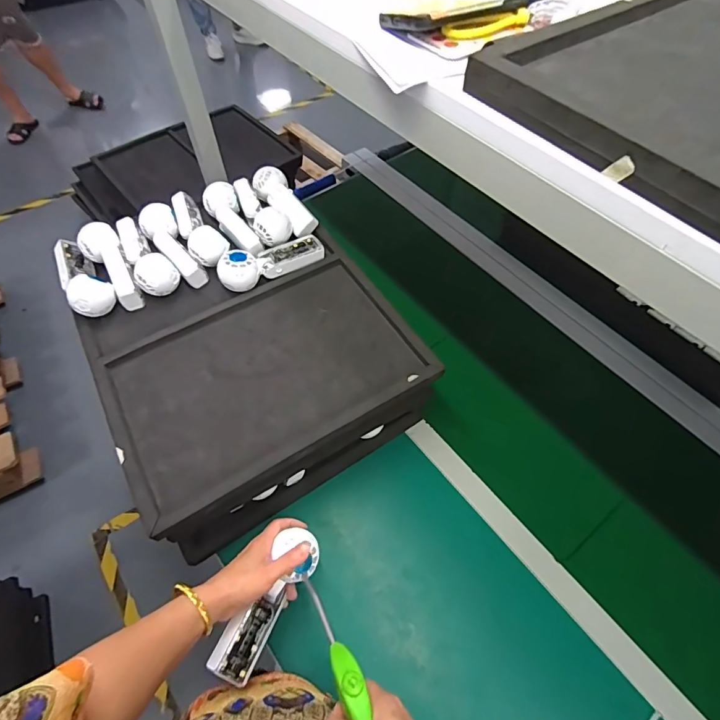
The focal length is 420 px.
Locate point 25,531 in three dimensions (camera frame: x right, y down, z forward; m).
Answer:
(-1.038, 0.533, 1.314)

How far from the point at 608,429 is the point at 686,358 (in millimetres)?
205

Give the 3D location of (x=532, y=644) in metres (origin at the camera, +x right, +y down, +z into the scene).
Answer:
(0.234, 0.385, 0.573)

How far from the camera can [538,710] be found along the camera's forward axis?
1.765ft

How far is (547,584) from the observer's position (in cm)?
60.8

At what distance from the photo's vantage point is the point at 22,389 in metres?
1.73

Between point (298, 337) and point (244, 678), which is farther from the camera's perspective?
point (298, 337)

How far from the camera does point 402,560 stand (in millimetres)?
626

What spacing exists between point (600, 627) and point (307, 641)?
0.40 meters

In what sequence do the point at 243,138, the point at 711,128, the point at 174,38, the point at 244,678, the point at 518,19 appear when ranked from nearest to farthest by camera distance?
the point at 711,128 < the point at 518,19 < the point at 244,678 < the point at 174,38 < the point at 243,138

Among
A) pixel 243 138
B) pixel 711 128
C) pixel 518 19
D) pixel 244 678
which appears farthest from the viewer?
pixel 243 138

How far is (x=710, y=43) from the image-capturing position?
0.38m

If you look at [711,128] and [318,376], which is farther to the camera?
[318,376]

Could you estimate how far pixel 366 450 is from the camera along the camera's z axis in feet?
2.32

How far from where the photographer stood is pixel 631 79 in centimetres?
33.4

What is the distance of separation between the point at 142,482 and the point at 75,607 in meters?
1.20

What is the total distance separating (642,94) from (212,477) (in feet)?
1.86

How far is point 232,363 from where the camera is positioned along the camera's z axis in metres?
0.61

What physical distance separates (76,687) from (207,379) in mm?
373

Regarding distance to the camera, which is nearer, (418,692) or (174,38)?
(418,692)

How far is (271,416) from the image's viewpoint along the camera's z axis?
0.57m

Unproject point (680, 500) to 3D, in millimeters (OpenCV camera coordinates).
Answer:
(611, 268, 806)

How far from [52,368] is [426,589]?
187.8cm
